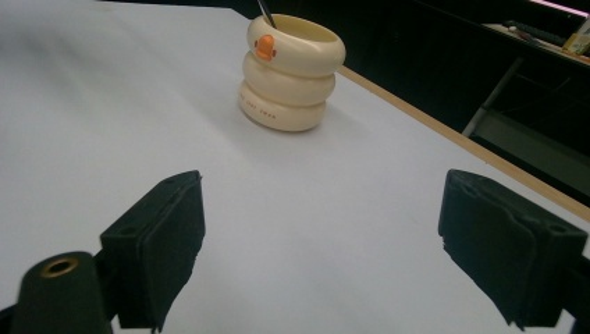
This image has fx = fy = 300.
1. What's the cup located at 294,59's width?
around 0.096 m
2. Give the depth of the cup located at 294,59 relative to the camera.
around 0.278 m
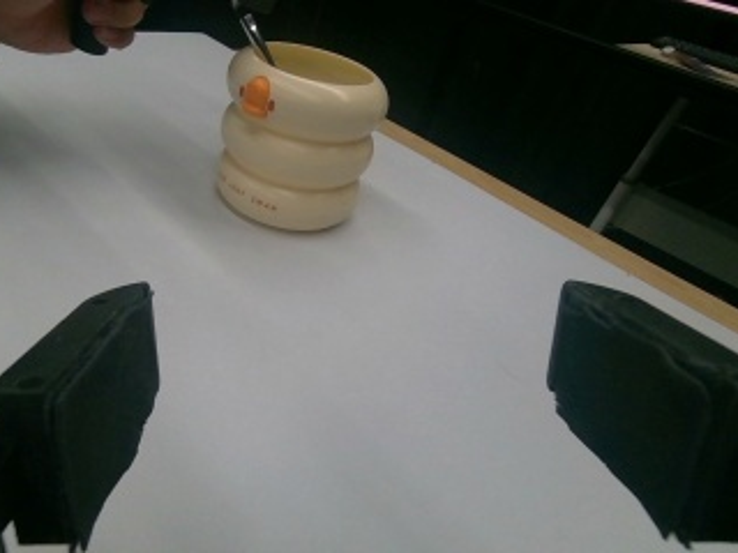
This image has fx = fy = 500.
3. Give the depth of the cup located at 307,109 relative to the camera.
around 0.282 m
